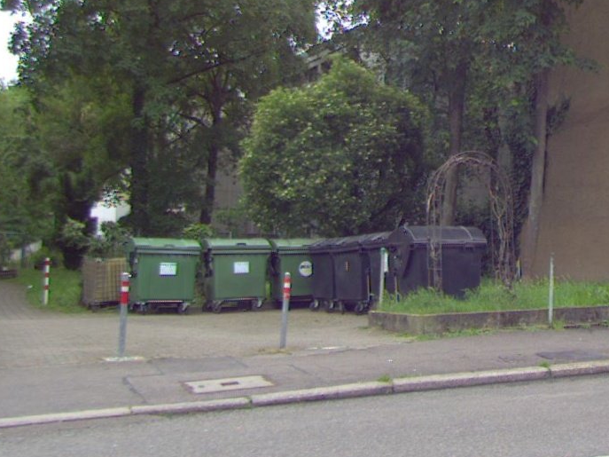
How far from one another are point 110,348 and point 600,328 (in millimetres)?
6149

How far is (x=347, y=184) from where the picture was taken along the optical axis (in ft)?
75.4

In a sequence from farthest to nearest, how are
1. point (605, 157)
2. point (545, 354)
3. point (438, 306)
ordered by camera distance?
point (605, 157), point (438, 306), point (545, 354)

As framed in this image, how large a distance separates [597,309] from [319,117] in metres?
12.3

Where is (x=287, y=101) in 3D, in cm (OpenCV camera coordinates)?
(-37, -315, 2297)

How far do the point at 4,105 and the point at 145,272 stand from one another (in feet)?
218

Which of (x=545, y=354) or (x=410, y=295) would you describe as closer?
(x=545, y=354)

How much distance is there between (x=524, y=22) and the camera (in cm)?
1579

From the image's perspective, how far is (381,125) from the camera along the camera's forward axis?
74.2 ft

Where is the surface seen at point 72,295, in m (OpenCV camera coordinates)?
(-4.82, 1.37, 20.07)

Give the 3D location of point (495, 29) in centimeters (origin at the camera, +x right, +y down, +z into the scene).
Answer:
(349, -350, 1560)

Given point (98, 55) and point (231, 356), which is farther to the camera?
point (98, 55)

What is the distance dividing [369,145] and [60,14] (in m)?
12.2

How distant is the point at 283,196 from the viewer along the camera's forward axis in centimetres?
2374

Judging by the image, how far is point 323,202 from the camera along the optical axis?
23071 mm

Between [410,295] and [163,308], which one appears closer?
[410,295]

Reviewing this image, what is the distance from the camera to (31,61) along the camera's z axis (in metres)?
29.2

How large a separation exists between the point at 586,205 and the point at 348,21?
15370 millimetres

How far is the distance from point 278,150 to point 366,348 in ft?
45.2

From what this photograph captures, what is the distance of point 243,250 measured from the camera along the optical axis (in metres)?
18.4

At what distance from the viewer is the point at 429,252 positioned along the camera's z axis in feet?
38.2

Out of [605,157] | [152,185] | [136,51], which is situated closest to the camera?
[605,157]

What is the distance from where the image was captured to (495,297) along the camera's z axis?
11.9 m
